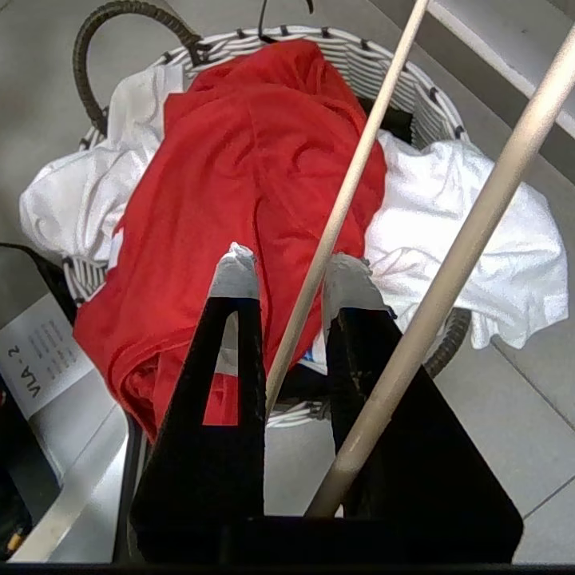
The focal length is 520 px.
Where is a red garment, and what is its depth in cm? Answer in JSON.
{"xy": [242, 178], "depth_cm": 41.2}
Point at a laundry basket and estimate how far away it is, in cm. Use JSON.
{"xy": [359, 58], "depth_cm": 48.4}
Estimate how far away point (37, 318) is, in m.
0.59
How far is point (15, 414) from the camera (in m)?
0.59
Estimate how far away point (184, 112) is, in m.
0.43
